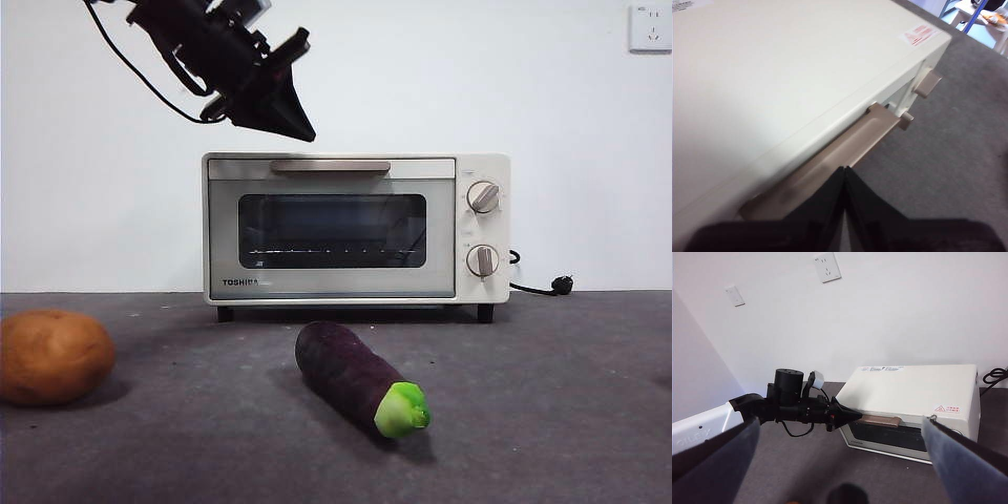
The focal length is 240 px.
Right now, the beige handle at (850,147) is 5 centimetres from the gripper tips.
